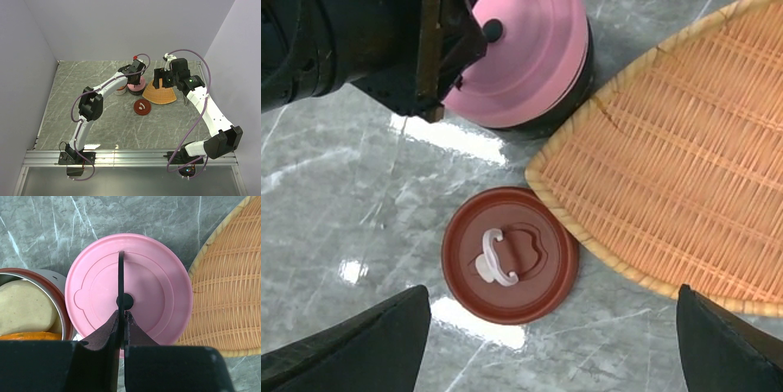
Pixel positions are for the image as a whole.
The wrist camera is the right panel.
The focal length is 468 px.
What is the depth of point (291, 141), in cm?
43.5
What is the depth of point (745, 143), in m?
0.356
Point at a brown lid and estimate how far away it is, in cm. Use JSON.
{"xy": [511, 254], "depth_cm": 38.1}
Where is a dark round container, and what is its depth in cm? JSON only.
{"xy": [555, 110], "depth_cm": 33.0}
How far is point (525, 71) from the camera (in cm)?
31.7
